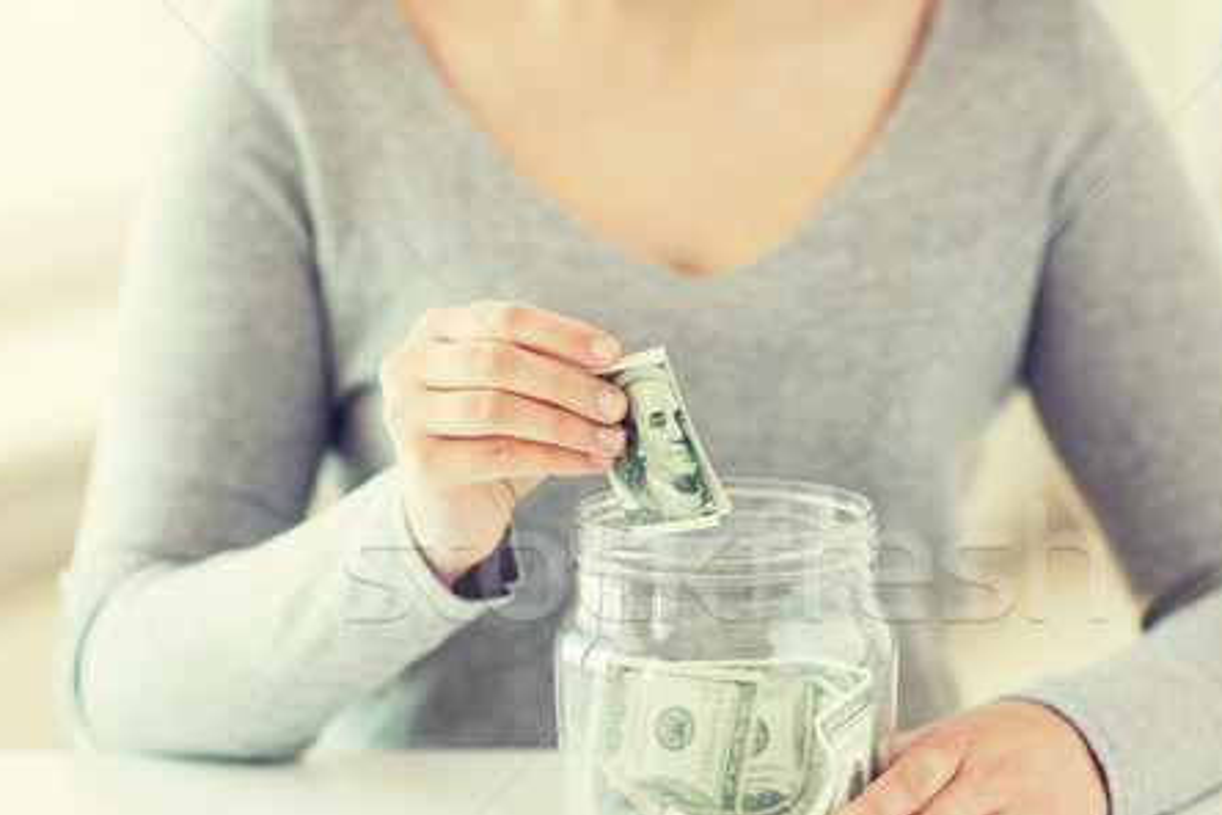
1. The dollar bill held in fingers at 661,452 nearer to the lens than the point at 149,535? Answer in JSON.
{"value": true}
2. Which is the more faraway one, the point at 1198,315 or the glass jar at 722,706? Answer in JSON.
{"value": "point at 1198,315"}
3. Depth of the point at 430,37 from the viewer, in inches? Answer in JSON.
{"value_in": 47.0}
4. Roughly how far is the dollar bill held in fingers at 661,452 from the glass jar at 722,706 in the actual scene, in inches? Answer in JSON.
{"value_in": 3.9}
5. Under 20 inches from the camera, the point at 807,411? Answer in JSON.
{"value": false}
